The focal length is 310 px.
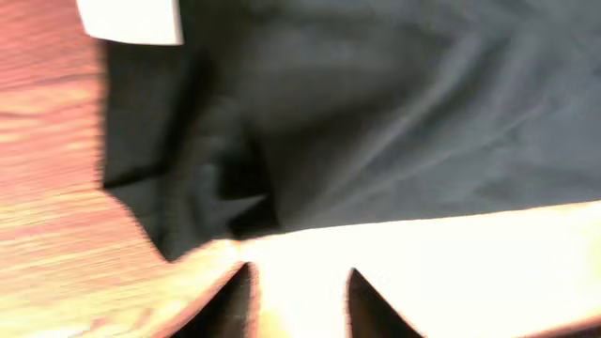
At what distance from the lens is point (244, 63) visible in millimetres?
139

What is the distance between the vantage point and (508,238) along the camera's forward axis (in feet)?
0.791

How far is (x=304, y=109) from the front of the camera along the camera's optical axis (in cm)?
15.5

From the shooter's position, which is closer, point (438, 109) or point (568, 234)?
point (438, 109)

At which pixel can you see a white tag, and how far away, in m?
[131,19], 0.122 m

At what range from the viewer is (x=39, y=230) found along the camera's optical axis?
0.171 meters

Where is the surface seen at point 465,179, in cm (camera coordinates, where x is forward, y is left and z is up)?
(19.9, -10.6, -0.7)

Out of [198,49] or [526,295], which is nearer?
[198,49]

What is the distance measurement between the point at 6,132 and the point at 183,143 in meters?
0.078

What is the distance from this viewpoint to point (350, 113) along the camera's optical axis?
0.159 m

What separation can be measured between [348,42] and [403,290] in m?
0.209

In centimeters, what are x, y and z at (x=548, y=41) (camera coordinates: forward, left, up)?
(15.5, -12.7, 6.6)

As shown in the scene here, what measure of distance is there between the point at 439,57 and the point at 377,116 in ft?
0.136

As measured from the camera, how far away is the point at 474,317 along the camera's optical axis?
304 mm

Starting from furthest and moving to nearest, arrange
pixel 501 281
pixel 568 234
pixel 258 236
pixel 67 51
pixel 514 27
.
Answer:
pixel 501 281, pixel 568 234, pixel 258 236, pixel 514 27, pixel 67 51

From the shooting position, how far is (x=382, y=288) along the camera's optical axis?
0.251 meters

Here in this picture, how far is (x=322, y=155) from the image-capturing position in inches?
6.66

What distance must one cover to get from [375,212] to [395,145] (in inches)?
2.00
